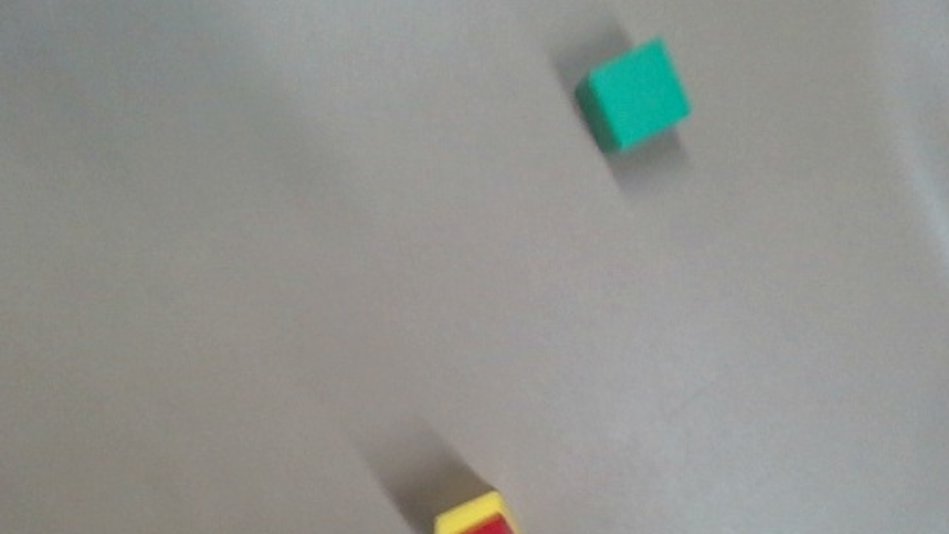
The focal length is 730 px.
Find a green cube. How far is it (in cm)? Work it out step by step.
Position in the image: (631, 99)
Edge pixels: (613, 58), (652, 136)
Apparent span = sqrt((652 - 613)^2 + (136 - 58)^2) = 87 px
Actual span ≈ 5.1 cm
Distance from the camera = focal length * actual span / apparent span = 730 * 5.1 / 87 = 42.8 cm
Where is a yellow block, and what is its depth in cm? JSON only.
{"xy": [480, 510], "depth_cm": 50.7}
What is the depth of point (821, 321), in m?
0.520
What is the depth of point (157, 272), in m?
0.487
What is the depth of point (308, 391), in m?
0.509
